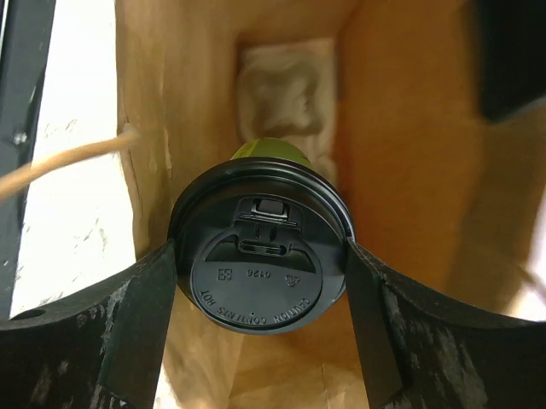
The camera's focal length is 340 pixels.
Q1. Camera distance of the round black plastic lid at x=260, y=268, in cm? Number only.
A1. 13.8

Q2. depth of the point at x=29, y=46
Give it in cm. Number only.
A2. 30.5

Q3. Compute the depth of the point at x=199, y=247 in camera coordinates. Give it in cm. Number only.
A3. 13.4

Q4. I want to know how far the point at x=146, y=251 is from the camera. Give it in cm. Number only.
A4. 13.8

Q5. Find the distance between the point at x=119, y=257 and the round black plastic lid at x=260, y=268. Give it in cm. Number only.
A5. 28.2

